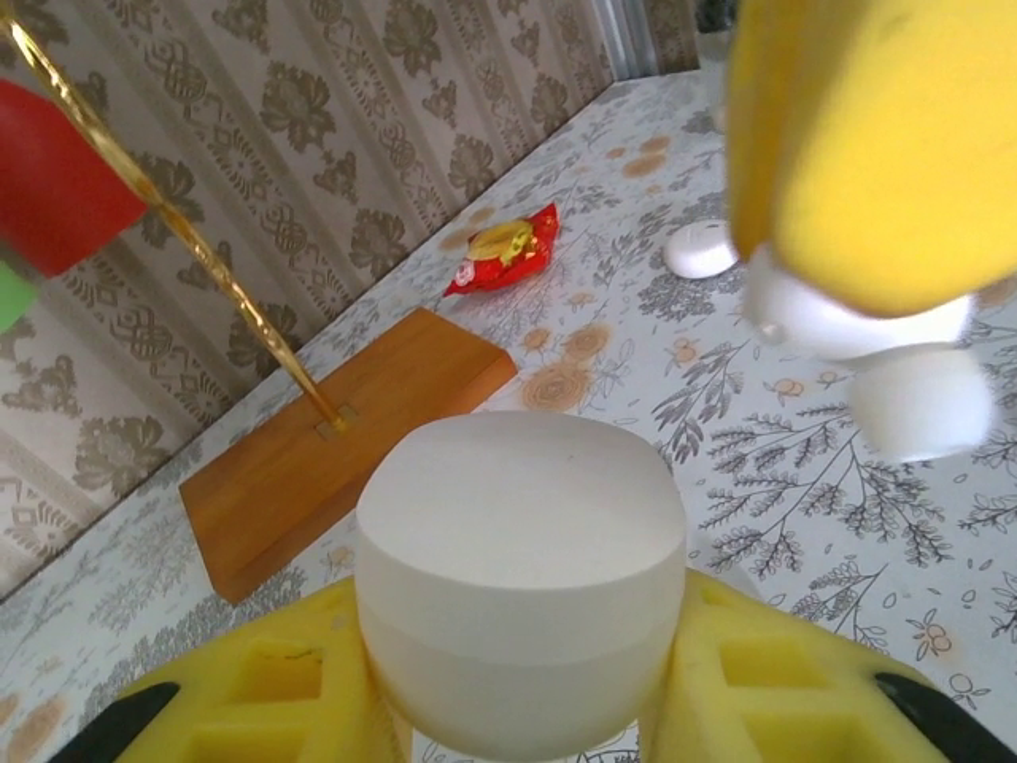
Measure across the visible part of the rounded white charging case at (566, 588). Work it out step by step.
Real size ~ 3.4 cm
Opposite edges: (357, 581), (682, 592)
Size in the image = sqrt((682 - 357)**2 + (592 - 581)**2) = 325 px
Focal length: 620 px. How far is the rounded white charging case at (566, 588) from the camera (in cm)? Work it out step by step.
Depth = focal length * real size / size in the image = 620 * 3.4 / 325 = 6.5 cm
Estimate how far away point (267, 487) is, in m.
0.377
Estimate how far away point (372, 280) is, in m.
0.598
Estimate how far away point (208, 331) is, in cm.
50.1
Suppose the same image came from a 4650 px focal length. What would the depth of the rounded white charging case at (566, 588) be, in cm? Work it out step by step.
Depth = focal length * real size / size in the image = 4650 * 3.4 / 325 = 48.6 cm
